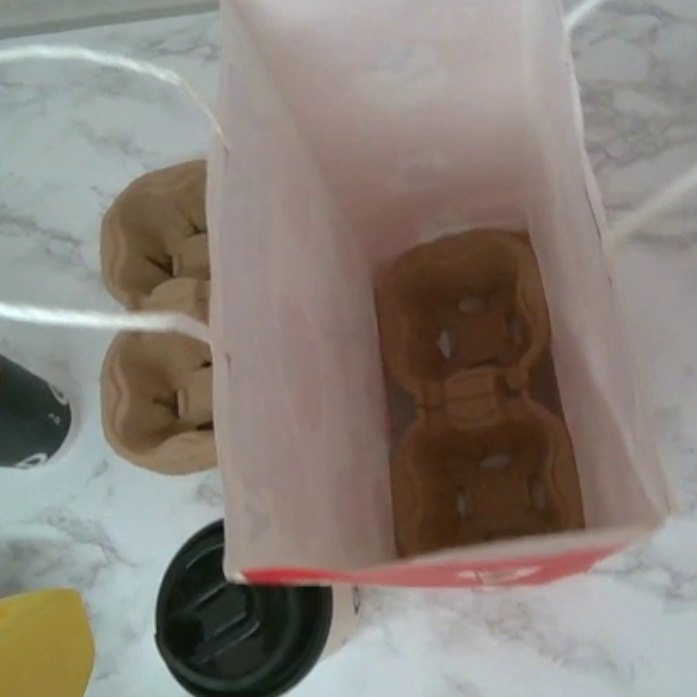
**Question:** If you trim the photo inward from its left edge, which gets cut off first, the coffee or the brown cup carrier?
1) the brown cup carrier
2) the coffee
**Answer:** 2

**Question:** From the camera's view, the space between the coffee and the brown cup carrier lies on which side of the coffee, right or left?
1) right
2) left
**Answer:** 1

